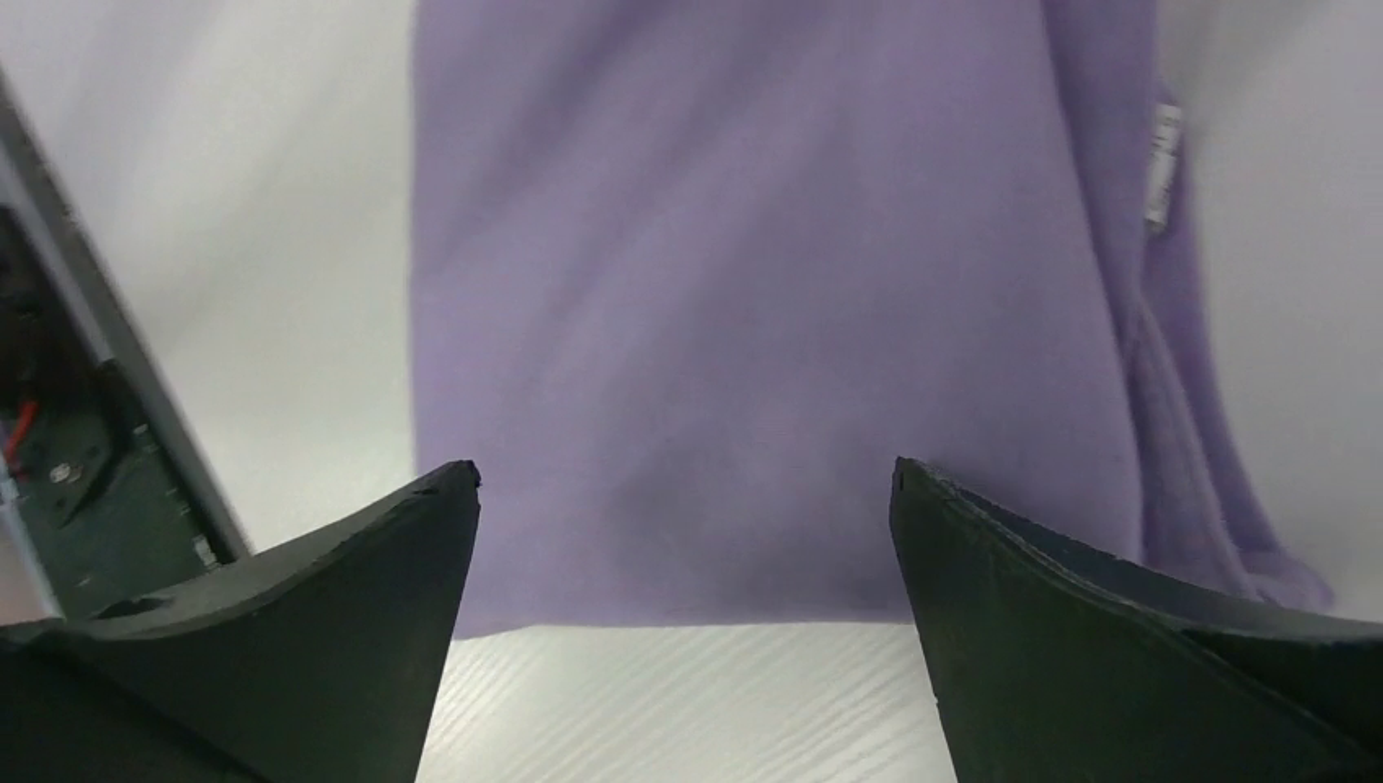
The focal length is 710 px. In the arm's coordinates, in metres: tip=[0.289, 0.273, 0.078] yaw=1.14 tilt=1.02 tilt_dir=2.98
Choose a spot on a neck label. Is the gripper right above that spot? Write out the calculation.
Neck label: pixel (1162, 163)
Spot straight below the gripper: (763, 468)
Offset right in the image ≈ 0.099 m
Offset up in the image ≈ 0.071 m
Image right, in the arm's axes = (cos(yaw), sin(yaw)) = (cos(1.14), sin(1.14)) = (0.418, 0.909)
Image up, in the arm's axes = (-sin(yaw), cos(yaw)) = (-0.909, 0.418)
Move = offset right × image right + offset up × image up = 0.099 × (0.418, 0.909) + 0.071 × (-0.909, 0.418) = (-0.023, 0.120) m
New position = tip + move = (0.289, 0.273) + (-0.023, 0.120) = (0.266, 0.393) m
Length of the move = √((-0.023)² + 0.120²) = 0.122 m
Lined up (within 0.02 m)? 0.122 ≥ 0.02, so no
